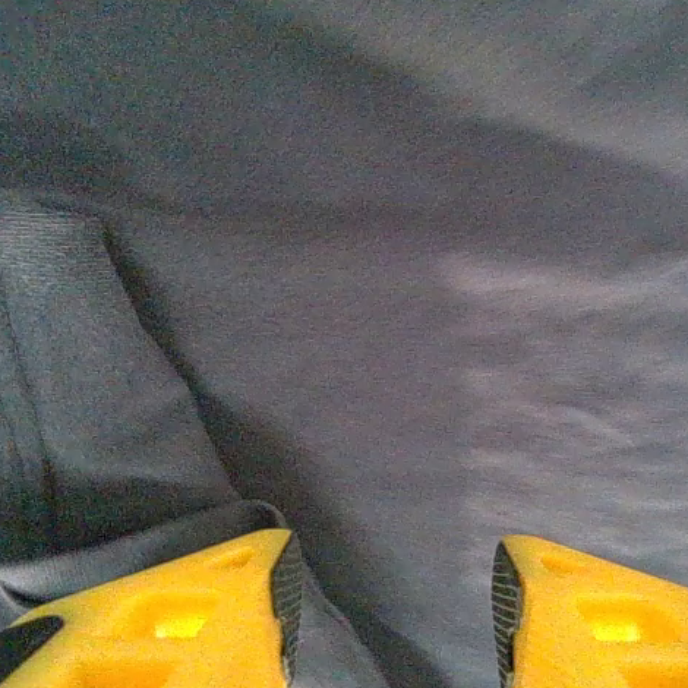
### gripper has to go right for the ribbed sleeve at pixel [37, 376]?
No

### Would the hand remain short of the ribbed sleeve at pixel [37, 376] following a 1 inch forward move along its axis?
Yes

